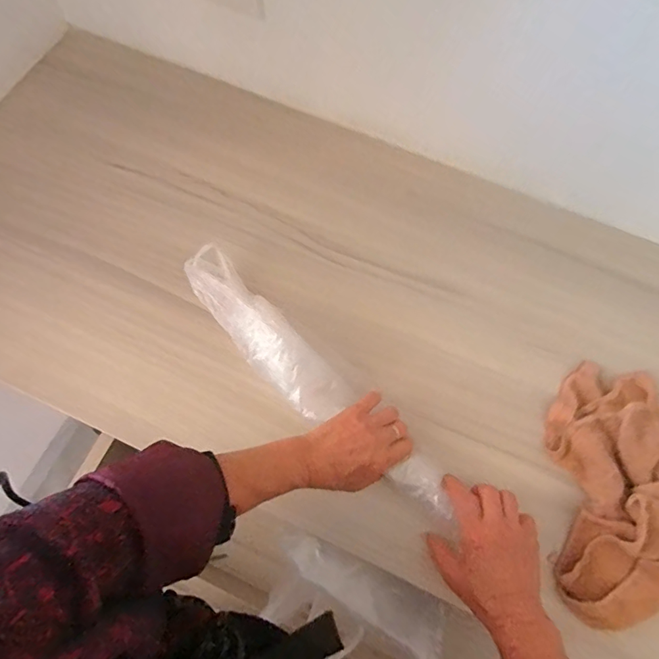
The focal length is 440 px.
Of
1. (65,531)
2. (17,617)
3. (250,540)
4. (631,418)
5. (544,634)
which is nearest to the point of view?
(17,617)

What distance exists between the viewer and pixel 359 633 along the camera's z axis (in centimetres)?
48.7

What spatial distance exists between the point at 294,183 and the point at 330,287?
14.4cm

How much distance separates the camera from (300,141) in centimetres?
55.3

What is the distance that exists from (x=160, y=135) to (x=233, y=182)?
0.413 ft

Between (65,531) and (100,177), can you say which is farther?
(100,177)

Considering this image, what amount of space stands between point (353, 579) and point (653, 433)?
37.4cm

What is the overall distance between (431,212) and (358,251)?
0.364 feet

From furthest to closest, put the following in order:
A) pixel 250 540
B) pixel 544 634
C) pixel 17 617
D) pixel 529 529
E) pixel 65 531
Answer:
pixel 250 540 > pixel 529 529 > pixel 544 634 > pixel 65 531 > pixel 17 617

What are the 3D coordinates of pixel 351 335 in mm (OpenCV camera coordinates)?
(29, 8, 568)

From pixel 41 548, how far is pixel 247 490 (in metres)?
0.157

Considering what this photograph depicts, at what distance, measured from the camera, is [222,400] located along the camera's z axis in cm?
58.4

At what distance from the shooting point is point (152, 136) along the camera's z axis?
604 millimetres

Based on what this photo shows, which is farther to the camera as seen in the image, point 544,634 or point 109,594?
point 544,634

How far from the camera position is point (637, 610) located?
0.437 meters

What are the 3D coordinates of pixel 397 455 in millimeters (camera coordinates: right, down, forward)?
(72, 133, 461)

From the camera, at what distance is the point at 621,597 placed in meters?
0.440

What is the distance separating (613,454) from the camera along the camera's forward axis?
493 mm

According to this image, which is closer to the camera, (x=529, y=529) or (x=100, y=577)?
(x=100, y=577)

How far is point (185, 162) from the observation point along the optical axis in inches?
23.78

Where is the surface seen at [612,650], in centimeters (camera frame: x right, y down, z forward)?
(30.8, 34.9, 47.4)

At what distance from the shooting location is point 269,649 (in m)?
0.342

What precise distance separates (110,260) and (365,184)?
0.354m
